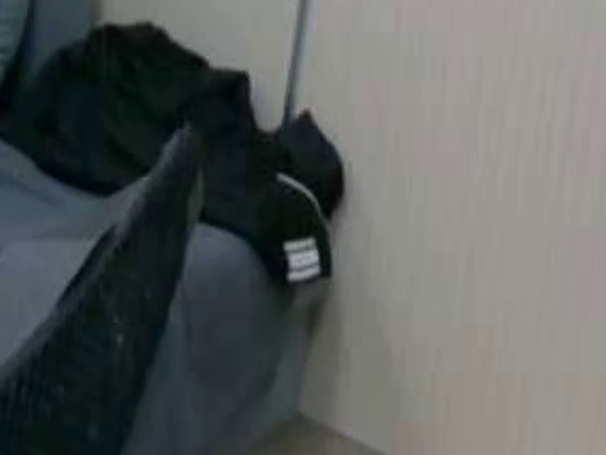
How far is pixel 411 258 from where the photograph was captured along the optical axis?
3.978ft

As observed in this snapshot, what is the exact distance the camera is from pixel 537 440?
110.5cm

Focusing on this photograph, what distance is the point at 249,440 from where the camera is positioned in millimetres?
1188

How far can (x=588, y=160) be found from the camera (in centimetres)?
104.4

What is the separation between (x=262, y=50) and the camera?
134.2 cm

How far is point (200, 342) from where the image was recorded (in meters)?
0.947

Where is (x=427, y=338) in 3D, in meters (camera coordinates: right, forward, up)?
(0.204, 1.201, -0.137)

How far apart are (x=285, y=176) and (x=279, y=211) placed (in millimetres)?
103

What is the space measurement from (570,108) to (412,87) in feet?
0.859

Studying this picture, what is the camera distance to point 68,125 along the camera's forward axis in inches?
48.24

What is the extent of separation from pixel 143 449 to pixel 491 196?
1.860ft

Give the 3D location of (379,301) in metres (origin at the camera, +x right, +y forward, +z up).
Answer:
(0.130, 1.248, -0.093)

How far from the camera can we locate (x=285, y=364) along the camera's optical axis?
4.061ft

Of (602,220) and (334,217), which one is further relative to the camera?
(334,217)

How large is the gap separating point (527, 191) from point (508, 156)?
0.168ft

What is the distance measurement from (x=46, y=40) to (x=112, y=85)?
206 millimetres

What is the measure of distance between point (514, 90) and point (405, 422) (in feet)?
1.464

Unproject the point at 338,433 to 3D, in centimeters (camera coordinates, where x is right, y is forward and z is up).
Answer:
(6.5, 130.4, -26.5)

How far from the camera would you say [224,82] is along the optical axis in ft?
4.238
